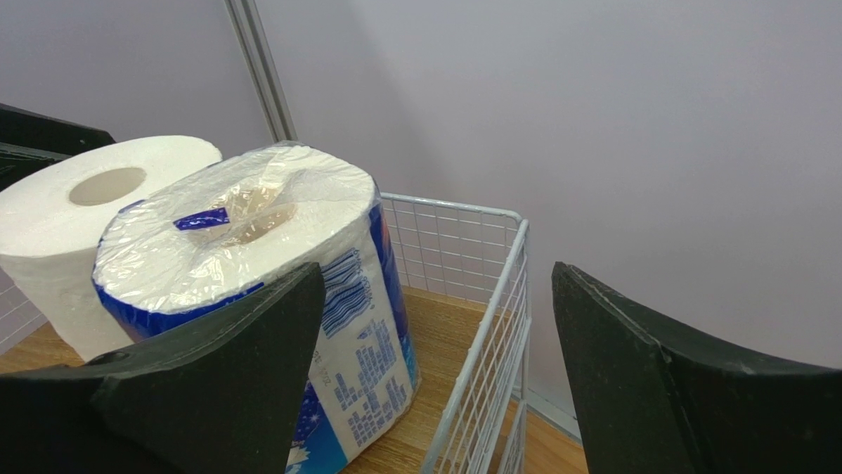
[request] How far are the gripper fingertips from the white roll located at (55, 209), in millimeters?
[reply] around 192 mm
